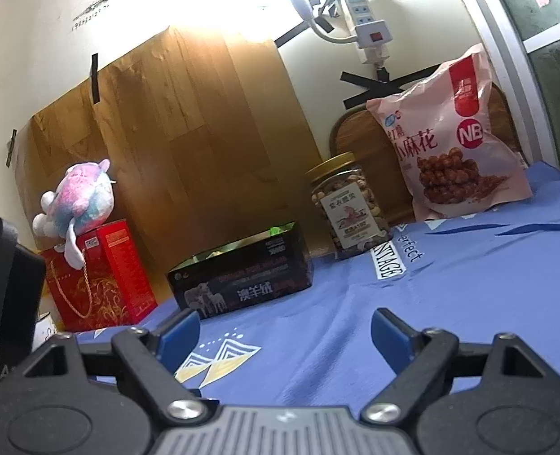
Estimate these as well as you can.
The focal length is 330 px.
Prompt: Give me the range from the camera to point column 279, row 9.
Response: around 0.570 metres

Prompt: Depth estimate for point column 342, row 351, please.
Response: around 0.265 metres

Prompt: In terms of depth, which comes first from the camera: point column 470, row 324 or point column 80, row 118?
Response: point column 470, row 324

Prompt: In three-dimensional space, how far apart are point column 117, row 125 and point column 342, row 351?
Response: around 0.656 metres

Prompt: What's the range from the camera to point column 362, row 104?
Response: around 0.594 metres

